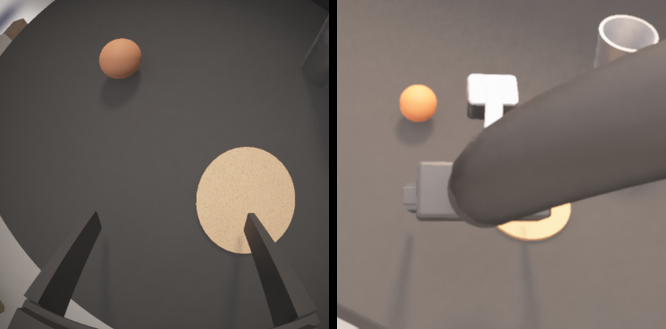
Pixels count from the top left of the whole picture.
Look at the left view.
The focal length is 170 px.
How much should the end effector move right or left, up or down, and forward or back to get to the ball in centimetres? -> 4.6 left, 12.1 up, 6.2 forward
I need to center on the cup. Shift left or right? -> right
How much lateral travel brings the tool tip in line with the coaster in centimetres? -> 5.8 right
Looking at this photo, what's the depth of the cup in centimetres? -> 10.6
